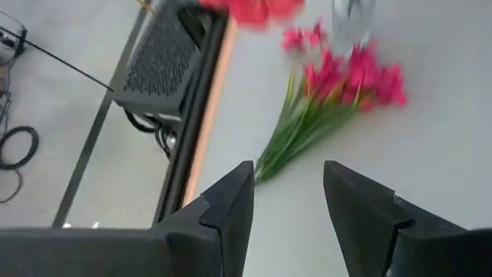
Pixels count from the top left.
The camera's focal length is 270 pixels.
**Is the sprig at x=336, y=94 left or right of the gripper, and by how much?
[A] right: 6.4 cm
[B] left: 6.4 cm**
A

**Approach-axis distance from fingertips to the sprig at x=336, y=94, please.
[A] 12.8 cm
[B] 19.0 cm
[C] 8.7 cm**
B

